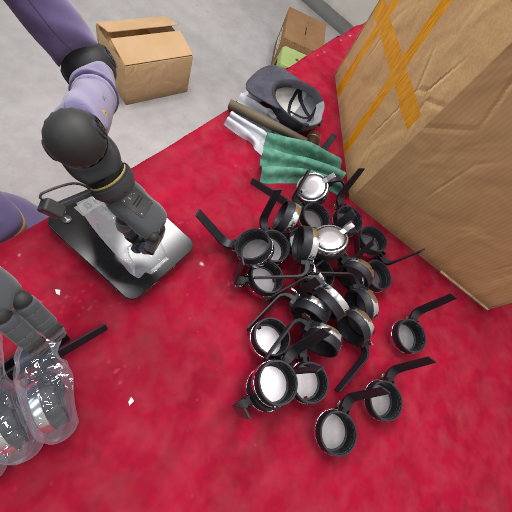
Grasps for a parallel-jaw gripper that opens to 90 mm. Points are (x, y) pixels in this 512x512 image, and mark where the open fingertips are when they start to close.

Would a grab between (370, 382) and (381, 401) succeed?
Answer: No

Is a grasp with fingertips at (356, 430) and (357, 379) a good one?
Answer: Yes

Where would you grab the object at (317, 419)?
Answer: [[375, 403], [376, 381]]

